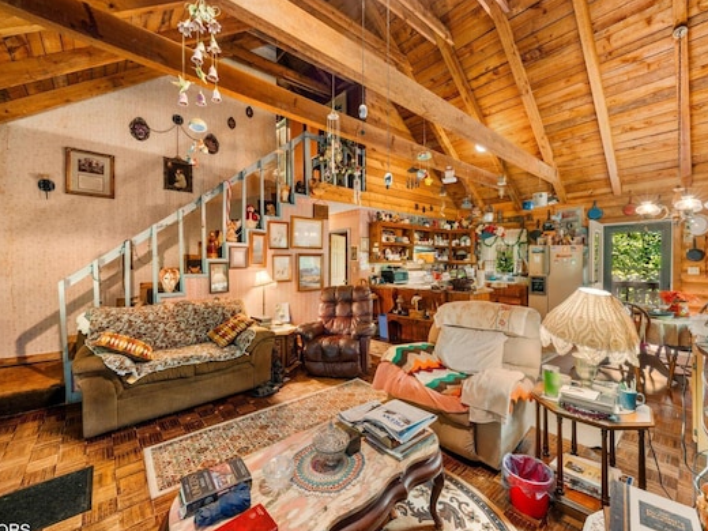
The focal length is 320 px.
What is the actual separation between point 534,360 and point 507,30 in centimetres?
434

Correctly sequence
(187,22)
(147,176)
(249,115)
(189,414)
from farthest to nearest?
1. (249,115)
2. (147,176)
3. (189,414)
4. (187,22)

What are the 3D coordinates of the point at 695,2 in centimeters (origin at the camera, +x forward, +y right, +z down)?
(357, 364, -282)

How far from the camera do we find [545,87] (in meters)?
4.96

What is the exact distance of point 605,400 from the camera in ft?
5.66

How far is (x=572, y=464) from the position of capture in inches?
81.3

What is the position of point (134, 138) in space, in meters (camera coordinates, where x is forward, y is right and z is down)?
(4.34, -3.07, -1.77)

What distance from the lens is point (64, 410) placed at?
291 centimetres

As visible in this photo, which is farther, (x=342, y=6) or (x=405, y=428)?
(x=342, y=6)

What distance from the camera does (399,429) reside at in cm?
156

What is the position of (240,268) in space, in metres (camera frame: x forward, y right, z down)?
(4.33, -1.57, 0.05)

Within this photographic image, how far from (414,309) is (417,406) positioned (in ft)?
10.1

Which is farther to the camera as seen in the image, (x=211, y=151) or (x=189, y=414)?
(x=211, y=151)

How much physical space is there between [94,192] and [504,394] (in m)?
5.07

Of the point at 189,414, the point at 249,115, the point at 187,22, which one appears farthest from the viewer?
the point at 249,115

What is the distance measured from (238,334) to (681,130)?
6465mm

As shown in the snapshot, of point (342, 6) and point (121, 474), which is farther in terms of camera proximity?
point (342, 6)

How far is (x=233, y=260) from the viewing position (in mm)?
4174

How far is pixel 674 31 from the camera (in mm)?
3715

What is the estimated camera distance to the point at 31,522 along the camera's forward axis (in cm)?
169

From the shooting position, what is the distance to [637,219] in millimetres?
5828

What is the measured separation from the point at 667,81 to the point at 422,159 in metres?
3.40

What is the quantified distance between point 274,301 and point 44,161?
3.27 m
